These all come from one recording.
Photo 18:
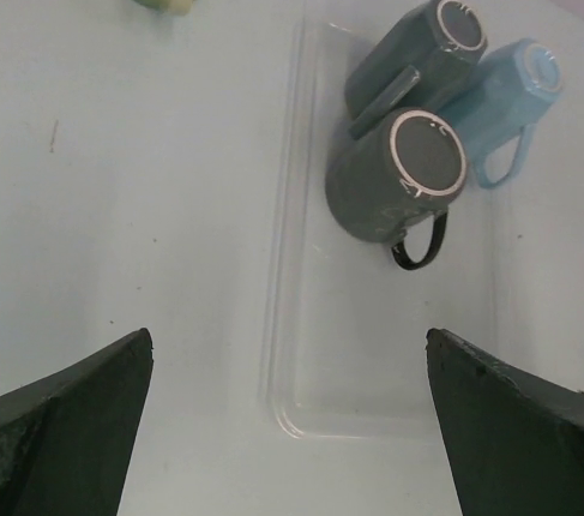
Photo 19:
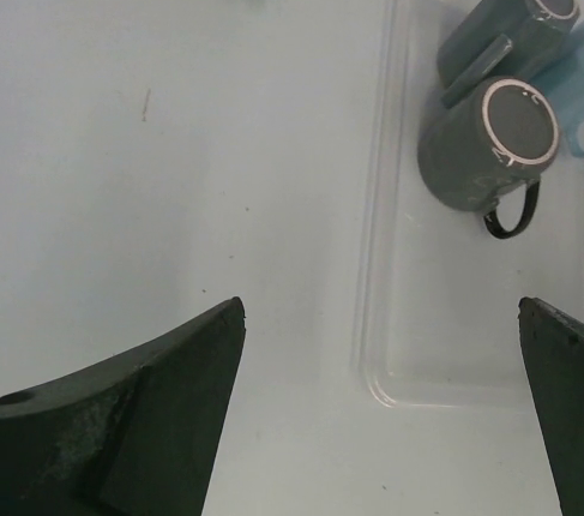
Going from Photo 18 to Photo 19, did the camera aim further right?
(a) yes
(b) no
(b) no
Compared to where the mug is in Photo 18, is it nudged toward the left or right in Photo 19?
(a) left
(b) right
(b) right
